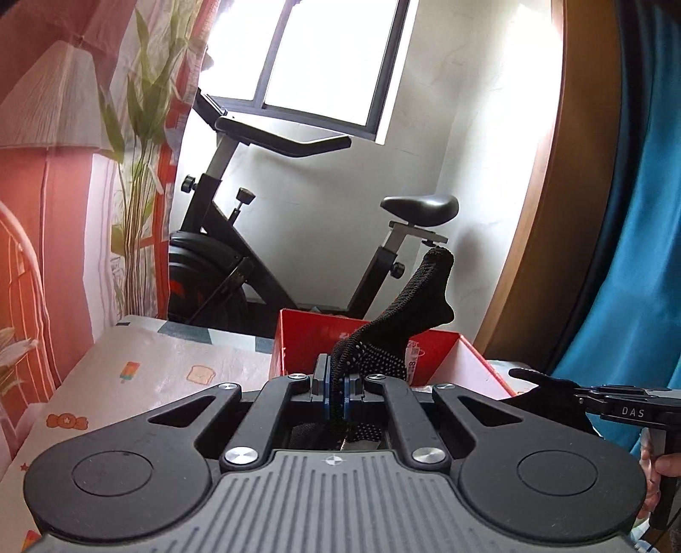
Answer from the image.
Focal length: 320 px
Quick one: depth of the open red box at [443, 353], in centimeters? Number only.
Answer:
51.1
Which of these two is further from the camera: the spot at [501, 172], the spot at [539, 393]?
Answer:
spot at [501, 172]
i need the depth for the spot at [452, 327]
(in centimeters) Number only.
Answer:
97.6
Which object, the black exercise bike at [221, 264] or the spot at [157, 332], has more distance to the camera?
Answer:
black exercise bike at [221, 264]
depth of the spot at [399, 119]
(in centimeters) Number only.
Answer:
109.4
